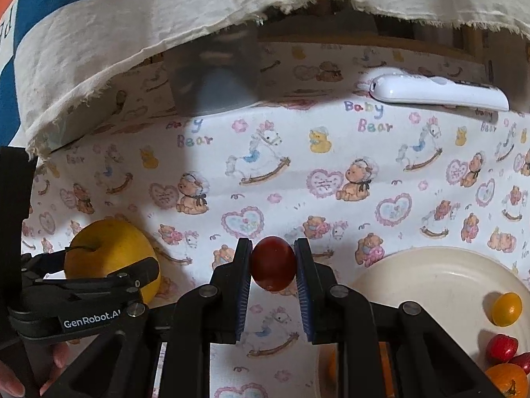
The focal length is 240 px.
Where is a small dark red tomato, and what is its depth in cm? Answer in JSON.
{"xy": [273, 263], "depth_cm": 10.5}
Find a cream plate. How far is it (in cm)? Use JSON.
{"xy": [429, 271], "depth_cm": 16.5}
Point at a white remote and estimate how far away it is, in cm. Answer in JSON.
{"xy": [439, 93], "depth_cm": 14.4}
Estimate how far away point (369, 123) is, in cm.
16.1
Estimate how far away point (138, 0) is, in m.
0.091
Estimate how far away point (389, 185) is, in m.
0.184
